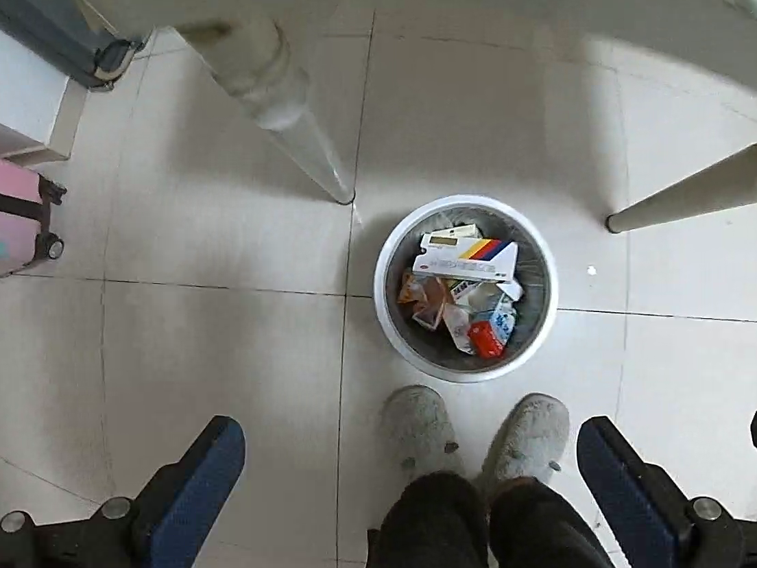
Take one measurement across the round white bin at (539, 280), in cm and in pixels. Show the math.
Physical size ≈ 25.3 cm
Opposite edges: (373, 288), (557, 288)
Size in the image = 557 - 373 = 184 px
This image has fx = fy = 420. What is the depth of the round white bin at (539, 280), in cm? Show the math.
Distance = focal length × physical size / size in the image = 420 × 25.3 / 184 = 57.8 cm
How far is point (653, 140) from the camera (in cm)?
67.7
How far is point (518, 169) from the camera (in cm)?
68.1
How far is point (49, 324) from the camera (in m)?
0.695
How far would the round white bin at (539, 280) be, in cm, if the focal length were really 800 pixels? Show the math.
Distance = focal length × physical size / size in the image = 800 × 25.3 / 184 = 110.0 cm
